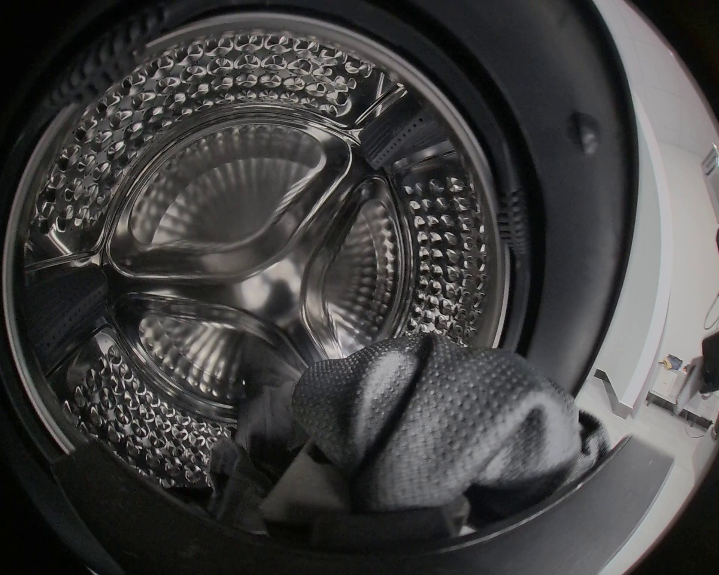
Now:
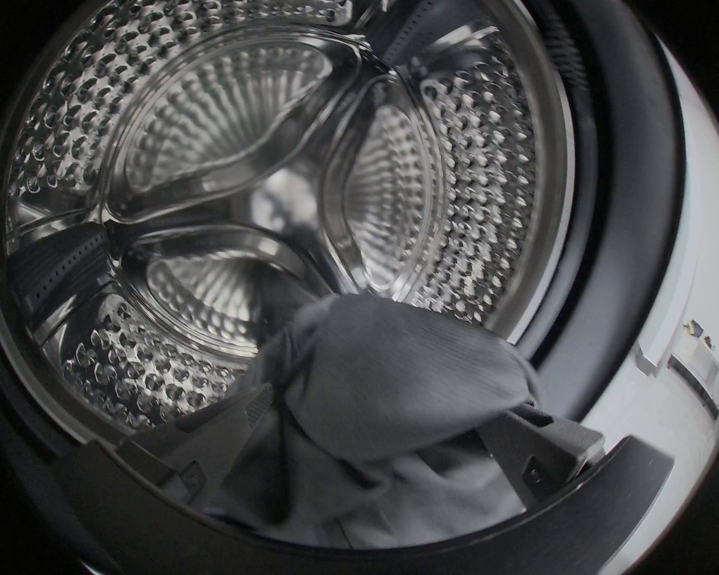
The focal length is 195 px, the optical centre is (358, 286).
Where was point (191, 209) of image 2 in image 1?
[190, 285]
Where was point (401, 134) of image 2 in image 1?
[381, 224]
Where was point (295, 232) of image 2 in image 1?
[278, 314]
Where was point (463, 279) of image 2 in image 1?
hidden
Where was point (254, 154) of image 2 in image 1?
[249, 243]
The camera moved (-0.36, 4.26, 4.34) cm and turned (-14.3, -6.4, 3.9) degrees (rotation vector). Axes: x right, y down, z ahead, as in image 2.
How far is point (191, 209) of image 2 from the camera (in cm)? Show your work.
In image 1: (190, 285)
Lens distortion: too large to triangulate
Estimated depth ≈ 16.9 cm
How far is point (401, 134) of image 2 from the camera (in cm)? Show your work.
In image 1: (381, 224)
Lens distortion: too large to triangulate
Estimated depth ≈ 26.8 cm
